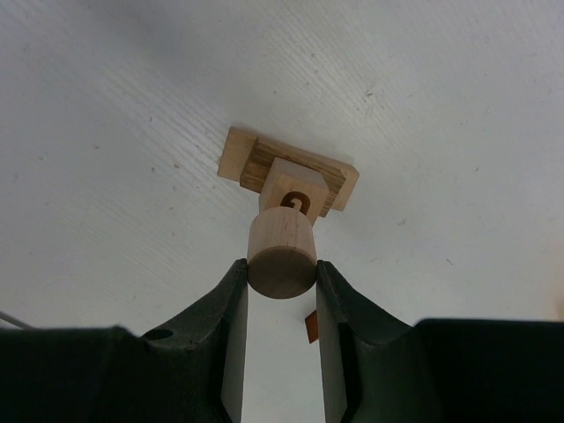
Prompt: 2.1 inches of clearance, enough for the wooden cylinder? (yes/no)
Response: yes

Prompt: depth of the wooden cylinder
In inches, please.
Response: Maybe 5.1 inches.

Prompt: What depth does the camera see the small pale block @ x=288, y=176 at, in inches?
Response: Around 7.0 inches.

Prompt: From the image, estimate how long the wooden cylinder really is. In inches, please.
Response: I'd put the wooden cylinder at 1.6 inches.

